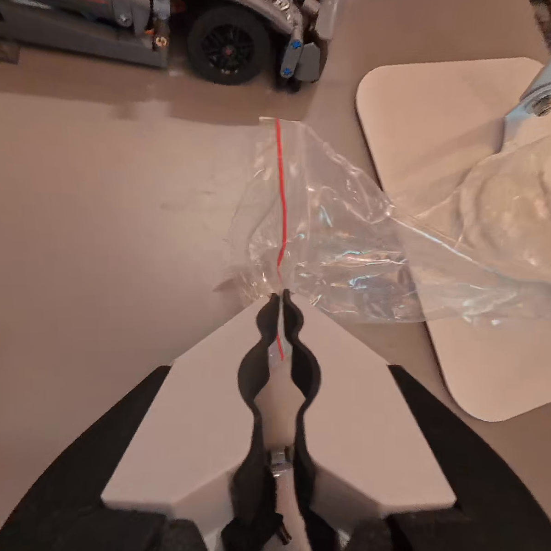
Operator: Give me the range from the camera to the spot at pixel [505, 103]. Answer in centimetres. No need to be exact.
Robot: 27 cm.
Operator: Give me the range from the camera to the spot at pixel [453, 359]. Answer in centimetres. No need to be exact.
Robot: 20 cm.
Operator: Give me the range from the camera to the spot at pixel [523, 13]. Answer in centimetres. No need to be exact.
Robot: 31 cm.
